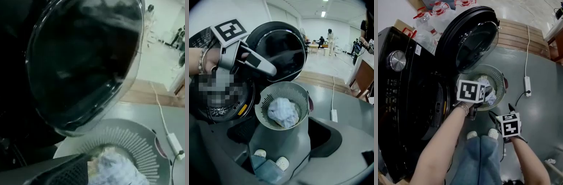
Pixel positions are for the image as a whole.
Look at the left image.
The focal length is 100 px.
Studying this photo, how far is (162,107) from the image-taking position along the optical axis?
69.9 centimetres

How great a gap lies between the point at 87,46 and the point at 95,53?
2.9cm

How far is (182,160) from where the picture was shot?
34.7cm

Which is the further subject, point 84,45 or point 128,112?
point 128,112

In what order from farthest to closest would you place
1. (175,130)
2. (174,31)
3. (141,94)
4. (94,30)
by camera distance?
(174,31) → (141,94) → (175,130) → (94,30)

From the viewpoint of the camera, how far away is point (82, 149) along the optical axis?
39.1 cm

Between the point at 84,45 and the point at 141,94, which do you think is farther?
the point at 141,94

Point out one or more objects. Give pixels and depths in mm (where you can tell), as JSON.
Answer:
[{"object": "cloth", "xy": [113, 177]}, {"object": "basket", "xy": [146, 136], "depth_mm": 294}]

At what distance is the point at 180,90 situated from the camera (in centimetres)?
90.9

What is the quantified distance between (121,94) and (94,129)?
0.528ft

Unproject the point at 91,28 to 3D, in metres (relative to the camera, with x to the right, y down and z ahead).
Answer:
(-0.008, -0.097, 0.146)

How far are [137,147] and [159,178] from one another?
0.18 metres

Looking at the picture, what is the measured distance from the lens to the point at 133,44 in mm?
264

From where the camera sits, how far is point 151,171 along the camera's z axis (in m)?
0.26

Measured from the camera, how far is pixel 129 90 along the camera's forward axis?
102.8 cm

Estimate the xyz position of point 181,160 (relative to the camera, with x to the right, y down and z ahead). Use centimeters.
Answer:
(53.4, 45.5, 34.9)

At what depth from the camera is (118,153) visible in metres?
0.47

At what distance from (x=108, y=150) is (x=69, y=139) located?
0.963 feet
